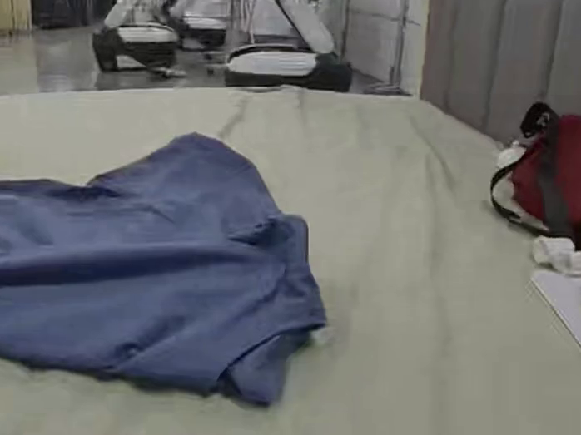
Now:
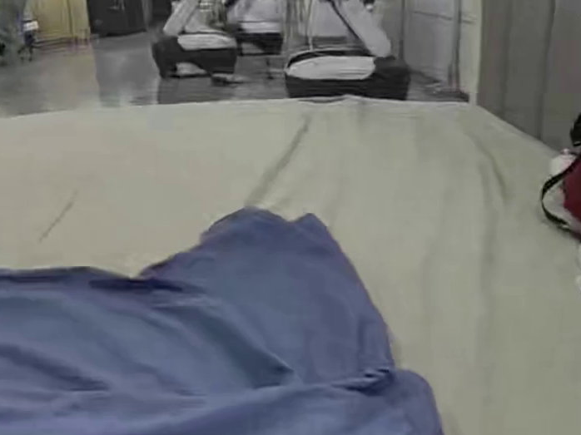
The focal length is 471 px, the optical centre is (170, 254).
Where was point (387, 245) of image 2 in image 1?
[325, 236]
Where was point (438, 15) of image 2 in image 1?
[383, 16]
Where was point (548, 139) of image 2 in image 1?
[496, 134]
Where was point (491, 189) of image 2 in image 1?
[437, 180]
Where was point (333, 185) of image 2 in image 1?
[267, 173]
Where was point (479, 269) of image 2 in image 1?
[426, 263]
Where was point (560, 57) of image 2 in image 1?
[511, 51]
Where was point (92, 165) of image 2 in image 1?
[12, 151]
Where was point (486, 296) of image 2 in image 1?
[435, 292]
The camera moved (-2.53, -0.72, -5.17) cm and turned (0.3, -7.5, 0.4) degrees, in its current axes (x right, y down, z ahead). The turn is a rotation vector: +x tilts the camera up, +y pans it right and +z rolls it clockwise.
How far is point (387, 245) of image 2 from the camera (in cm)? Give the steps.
Same point in image 1: (325, 236)
Lens distortion: too large to triangulate
Depth by eye ≈ 49.9 cm
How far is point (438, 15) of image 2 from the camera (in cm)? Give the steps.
Same point in image 1: (383, 16)
Lens distortion: too large to triangulate
Depth by eye ≈ 290.6 cm
